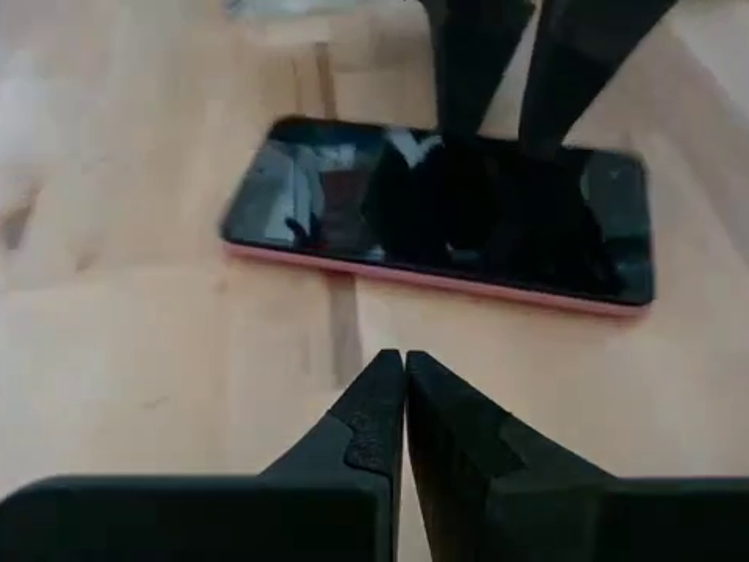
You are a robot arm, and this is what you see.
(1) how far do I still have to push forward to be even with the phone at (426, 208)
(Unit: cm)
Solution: 9.7 cm
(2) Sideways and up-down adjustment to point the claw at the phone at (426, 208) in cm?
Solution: right: 1.5 cm and up: 1.7 cm
